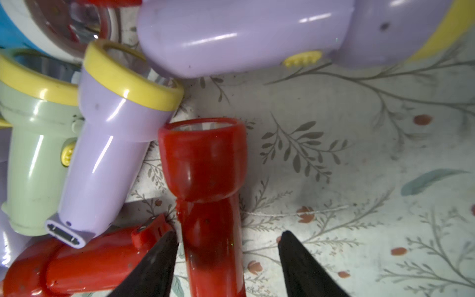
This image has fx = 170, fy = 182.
Shift the hand to face the red flashlight at (203, 145): how much over and up or down in inches?
That's 0.5 inches left and 2.2 inches up.
